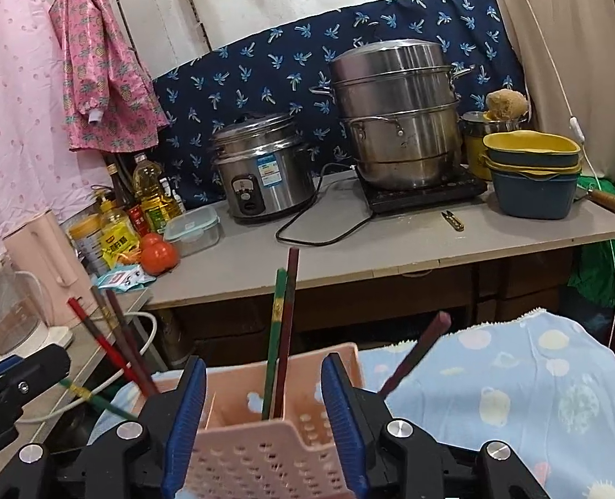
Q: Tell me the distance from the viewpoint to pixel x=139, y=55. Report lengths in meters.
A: Approximately 1.028 meters.
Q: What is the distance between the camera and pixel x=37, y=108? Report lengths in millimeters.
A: Approximately 758 millimeters.
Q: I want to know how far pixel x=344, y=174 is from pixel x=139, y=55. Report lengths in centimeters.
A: Approximately 89.0 centimeters.
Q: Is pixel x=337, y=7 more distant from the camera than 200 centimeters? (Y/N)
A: N.
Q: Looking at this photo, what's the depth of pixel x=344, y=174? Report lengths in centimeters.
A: Approximately 113.4 centimeters.
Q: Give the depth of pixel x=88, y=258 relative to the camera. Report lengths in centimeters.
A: Approximately 80.1 centimeters.
